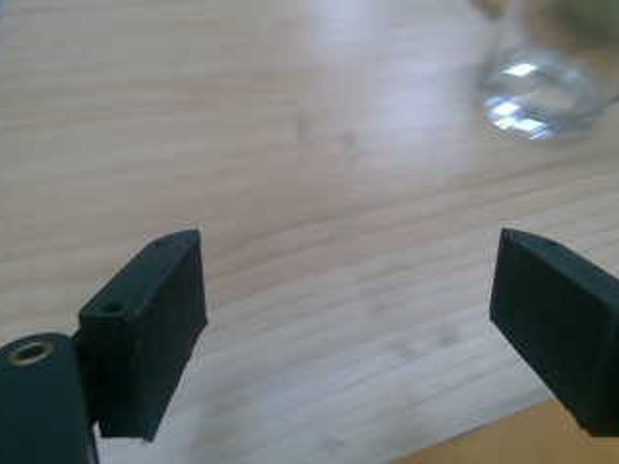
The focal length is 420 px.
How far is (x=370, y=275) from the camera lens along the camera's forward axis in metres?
0.157

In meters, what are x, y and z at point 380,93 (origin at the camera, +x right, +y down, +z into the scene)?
(0.038, -0.075, 0.227)

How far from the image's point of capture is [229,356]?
0.134 meters

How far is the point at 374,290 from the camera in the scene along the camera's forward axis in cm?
15.3

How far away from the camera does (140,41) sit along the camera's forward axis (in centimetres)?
24.4

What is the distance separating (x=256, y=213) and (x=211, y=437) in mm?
85

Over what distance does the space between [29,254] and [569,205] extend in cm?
22.1

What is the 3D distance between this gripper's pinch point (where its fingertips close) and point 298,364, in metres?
0.043

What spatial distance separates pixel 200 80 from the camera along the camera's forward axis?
22.5cm

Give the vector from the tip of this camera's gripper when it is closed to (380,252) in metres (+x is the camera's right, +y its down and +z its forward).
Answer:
(0.018, 0.001, 0.050)

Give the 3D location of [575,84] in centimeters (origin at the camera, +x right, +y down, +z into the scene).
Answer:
(15.3, -8.5, 24.0)

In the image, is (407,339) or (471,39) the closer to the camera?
(407,339)

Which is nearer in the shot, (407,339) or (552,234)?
(407,339)

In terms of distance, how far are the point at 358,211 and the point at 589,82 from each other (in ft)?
0.567

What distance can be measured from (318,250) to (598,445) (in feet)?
0.341

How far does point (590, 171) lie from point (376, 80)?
0.118 m

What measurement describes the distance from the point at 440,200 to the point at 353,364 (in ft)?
0.279

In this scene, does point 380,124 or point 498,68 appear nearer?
point 380,124

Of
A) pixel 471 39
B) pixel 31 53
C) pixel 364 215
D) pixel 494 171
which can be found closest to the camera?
pixel 364 215

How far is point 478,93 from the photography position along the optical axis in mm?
234

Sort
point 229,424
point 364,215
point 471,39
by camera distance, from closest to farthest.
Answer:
point 229,424 → point 364,215 → point 471,39

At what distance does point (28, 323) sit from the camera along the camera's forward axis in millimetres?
137

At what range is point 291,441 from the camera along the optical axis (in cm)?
12.1

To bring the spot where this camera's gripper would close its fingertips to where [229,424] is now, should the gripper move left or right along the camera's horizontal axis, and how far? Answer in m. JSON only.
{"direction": "left", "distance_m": 0.032}

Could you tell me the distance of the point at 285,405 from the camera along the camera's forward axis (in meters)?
0.127

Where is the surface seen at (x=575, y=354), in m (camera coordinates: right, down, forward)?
(0.048, 0.022, 0.075)

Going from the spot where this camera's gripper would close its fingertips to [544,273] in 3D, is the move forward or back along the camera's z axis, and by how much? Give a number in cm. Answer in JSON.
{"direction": "back", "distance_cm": 3.0}
